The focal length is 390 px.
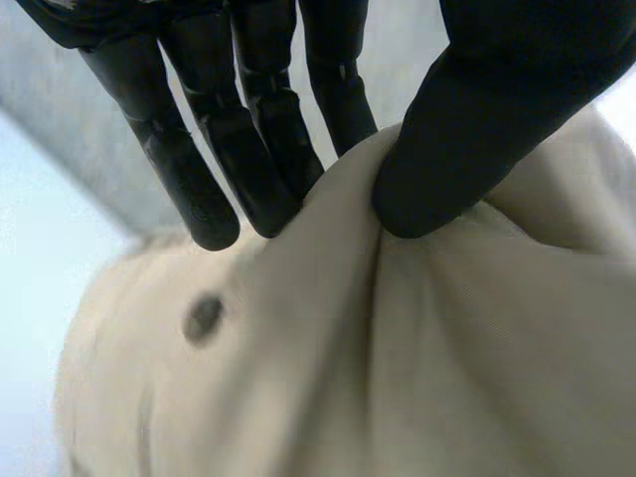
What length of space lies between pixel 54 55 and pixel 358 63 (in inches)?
16.38

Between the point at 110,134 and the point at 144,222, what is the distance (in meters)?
0.130

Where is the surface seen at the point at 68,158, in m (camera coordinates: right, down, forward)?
(-0.355, -0.118, 0.548)

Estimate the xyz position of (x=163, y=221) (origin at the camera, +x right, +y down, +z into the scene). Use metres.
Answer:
(-0.227, -0.030, 0.568)

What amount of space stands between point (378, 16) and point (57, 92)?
46.1cm

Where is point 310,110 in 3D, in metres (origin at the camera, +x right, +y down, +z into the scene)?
(-0.012, -0.191, 0.567)

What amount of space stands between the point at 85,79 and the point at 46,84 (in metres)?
0.055

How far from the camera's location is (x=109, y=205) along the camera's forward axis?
557mm

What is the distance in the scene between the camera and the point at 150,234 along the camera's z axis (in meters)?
0.567

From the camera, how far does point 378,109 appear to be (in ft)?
1.891

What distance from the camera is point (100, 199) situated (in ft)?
1.818

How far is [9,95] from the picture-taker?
1.733 feet

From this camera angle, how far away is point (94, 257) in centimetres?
52.0

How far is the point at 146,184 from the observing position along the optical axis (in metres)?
0.560

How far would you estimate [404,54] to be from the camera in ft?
1.860

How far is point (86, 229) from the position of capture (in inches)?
20.61

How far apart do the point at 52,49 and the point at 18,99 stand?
84 mm
